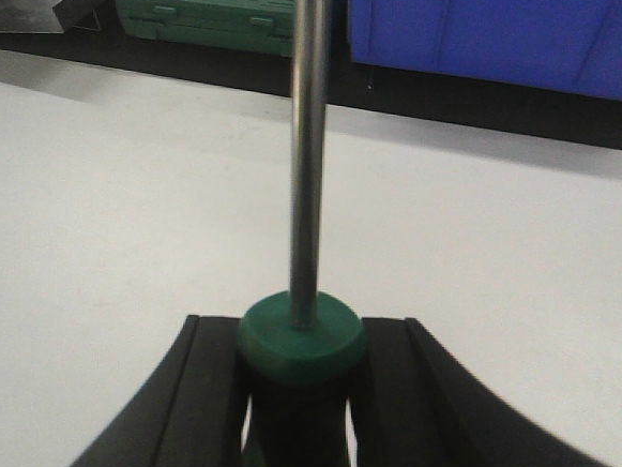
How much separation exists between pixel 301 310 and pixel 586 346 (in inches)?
20.45

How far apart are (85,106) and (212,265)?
1.262ft

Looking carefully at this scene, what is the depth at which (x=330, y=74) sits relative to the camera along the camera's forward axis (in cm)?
75.8

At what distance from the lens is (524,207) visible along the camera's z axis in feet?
2.130

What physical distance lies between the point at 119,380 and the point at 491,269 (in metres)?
0.401

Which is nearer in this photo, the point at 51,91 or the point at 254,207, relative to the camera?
the point at 254,207

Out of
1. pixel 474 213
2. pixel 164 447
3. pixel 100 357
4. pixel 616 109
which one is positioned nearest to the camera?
pixel 164 447

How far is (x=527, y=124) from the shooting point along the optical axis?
734 mm

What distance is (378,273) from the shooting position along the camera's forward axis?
1.931 ft

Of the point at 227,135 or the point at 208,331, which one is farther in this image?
the point at 227,135

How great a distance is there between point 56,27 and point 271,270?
511 mm

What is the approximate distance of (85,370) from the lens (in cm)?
51.8

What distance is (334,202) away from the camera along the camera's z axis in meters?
0.661

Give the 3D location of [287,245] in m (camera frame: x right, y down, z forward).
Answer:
(-0.026, 0.014, 0.582)

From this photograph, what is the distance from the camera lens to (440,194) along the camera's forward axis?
0.667 m

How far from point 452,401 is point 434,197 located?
60.5 cm

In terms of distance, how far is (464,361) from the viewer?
51.8 centimetres

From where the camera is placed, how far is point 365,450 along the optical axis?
0.272 ft

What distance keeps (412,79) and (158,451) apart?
76.9 cm

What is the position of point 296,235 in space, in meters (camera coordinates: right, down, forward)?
(-0.003, 0.000, 0.090)

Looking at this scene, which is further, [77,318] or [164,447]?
[77,318]

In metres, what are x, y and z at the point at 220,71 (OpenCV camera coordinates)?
(-0.143, -0.257, 0.831)

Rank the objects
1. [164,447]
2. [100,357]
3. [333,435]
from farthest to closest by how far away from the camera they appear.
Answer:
[100,357], [333,435], [164,447]
